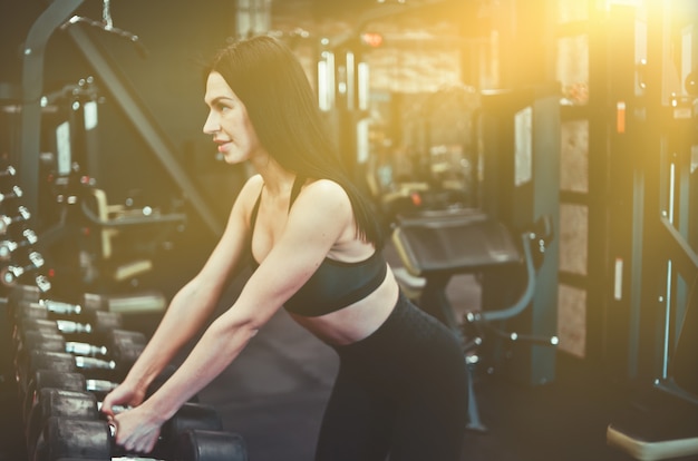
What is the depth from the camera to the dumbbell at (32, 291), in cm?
277.1
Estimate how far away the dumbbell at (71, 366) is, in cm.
211.1
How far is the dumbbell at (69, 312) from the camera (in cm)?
262.5
